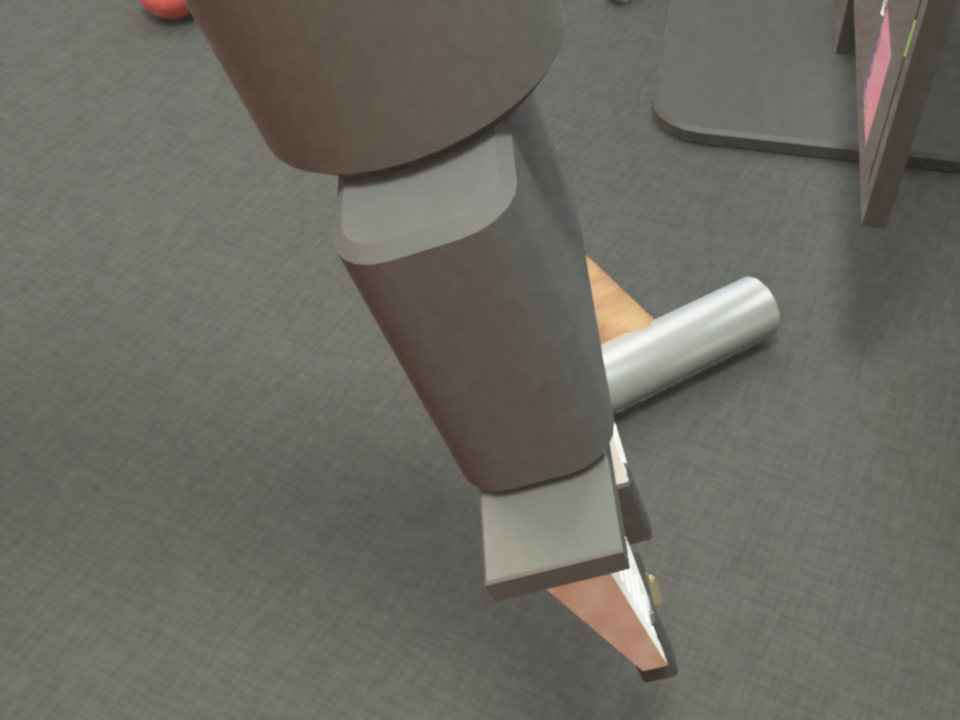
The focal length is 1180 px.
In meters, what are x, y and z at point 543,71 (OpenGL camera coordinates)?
(0.010, 0.044, -0.178)

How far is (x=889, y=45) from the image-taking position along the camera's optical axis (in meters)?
0.391

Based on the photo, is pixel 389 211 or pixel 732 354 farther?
pixel 732 354

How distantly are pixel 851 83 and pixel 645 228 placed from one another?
0.154m

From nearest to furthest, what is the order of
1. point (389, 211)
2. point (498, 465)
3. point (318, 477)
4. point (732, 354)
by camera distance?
point (389, 211) → point (498, 465) → point (318, 477) → point (732, 354)

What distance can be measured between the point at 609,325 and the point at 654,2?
29.4cm

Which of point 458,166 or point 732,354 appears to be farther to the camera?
point 732,354

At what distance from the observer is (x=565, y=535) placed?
0.642ft

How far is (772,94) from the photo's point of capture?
594 millimetres

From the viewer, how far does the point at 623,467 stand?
0.294m

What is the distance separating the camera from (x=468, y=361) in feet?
0.598

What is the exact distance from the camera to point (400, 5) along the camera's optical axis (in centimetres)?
15.8

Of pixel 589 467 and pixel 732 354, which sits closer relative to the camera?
pixel 589 467

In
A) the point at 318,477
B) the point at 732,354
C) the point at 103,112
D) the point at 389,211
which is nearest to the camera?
the point at 389,211

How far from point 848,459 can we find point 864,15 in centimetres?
17.3

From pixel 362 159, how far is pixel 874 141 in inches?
10.55

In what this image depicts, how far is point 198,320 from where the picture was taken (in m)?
0.496

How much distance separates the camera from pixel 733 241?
1.740ft

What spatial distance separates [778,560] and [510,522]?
0.235 m

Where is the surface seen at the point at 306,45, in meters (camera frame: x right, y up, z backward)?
(-0.024, 0.043, -0.162)

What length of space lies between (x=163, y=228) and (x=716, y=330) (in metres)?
0.255

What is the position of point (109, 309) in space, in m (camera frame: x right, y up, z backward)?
(-0.158, 0.022, -0.501)

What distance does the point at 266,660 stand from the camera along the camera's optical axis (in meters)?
0.385
